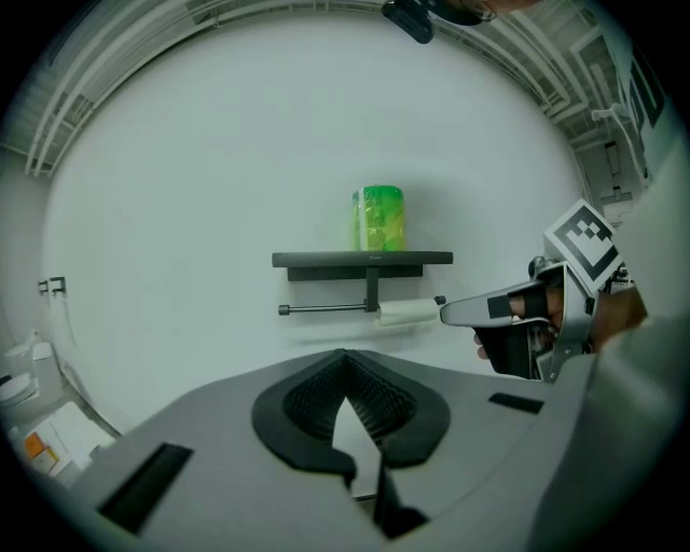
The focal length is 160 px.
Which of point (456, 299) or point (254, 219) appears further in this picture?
point (456, 299)

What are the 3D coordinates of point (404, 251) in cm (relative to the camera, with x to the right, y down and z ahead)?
(8.7, -3.3, 22.8)

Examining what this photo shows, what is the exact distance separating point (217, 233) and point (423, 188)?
46.1 cm

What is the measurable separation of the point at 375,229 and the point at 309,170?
20.0 centimetres

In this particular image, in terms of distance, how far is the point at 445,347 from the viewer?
1.150 feet

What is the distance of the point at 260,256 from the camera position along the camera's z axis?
29.6 centimetres

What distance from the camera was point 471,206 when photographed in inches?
13.42

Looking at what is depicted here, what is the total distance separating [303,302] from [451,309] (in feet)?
0.824

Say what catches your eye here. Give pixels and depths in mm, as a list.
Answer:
- thin rod [323,308]: 240 mm

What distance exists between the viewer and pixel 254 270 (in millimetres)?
296

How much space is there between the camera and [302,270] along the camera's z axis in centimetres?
30.2

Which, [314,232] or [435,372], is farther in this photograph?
[314,232]

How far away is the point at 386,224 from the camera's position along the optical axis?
228mm

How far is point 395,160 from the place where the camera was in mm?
315

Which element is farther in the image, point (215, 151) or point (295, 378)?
point (215, 151)

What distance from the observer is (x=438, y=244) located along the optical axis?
33.6 centimetres

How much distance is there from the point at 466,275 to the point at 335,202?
13.89 inches

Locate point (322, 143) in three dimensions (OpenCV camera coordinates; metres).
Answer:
(-0.048, -0.284, 0.298)
